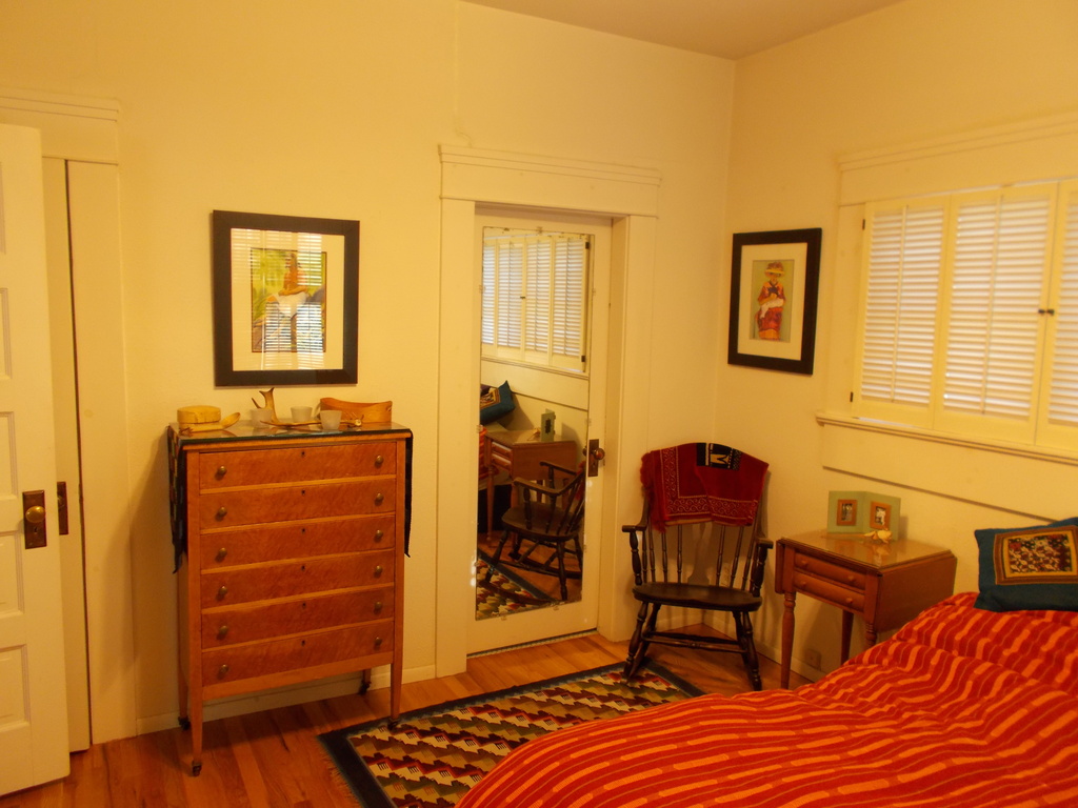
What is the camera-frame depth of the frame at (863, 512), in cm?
303.8
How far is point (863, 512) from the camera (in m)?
3.008
